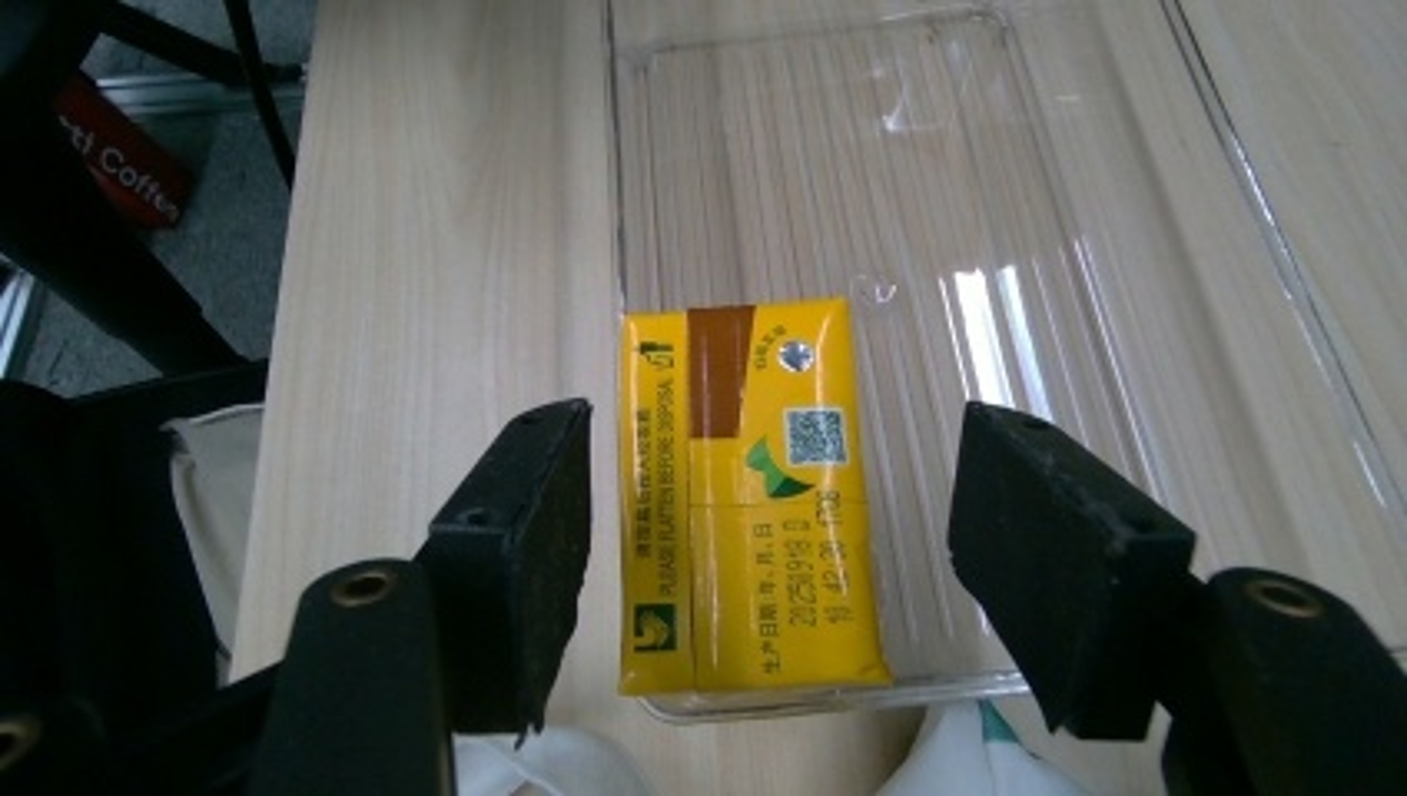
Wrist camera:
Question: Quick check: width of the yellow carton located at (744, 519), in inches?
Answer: 1.5 inches

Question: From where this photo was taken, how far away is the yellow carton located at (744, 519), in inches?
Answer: 4.4 inches

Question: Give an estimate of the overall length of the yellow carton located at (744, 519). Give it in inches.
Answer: 2.4 inches

